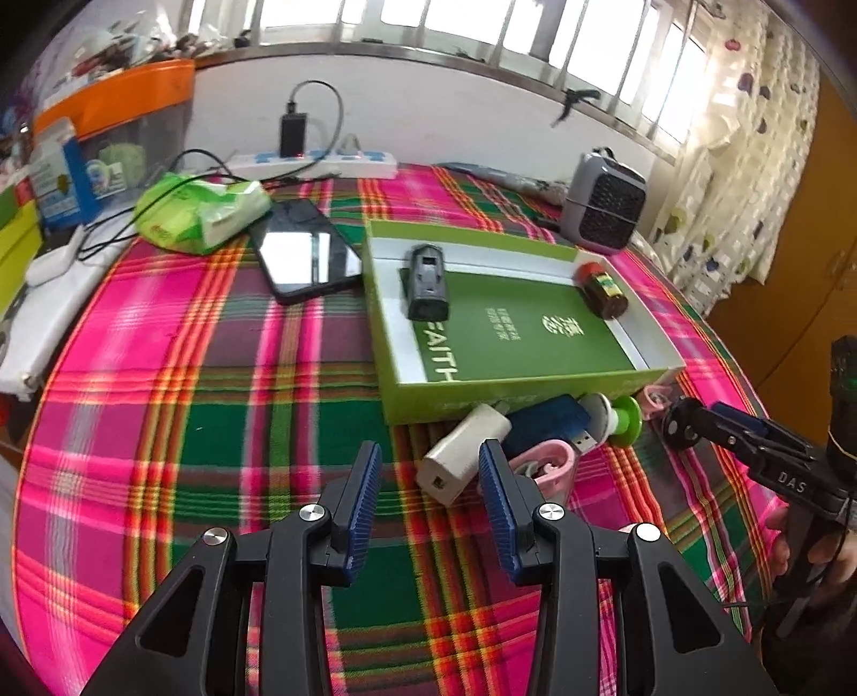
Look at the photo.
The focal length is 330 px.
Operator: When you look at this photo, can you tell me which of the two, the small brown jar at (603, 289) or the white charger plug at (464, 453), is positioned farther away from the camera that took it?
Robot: That would be the small brown jar.
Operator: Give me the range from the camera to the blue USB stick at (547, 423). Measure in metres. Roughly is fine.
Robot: Its depth is about 0.16 metres.
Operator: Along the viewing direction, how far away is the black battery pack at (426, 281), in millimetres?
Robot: The depth is 209 millimetres.
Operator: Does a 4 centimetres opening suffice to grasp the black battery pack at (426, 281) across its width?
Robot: Yes.
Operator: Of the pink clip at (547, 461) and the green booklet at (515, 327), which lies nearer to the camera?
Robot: The pink clip is closer to the camera.
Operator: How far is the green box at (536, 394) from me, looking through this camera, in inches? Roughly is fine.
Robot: It's 7 inches away.
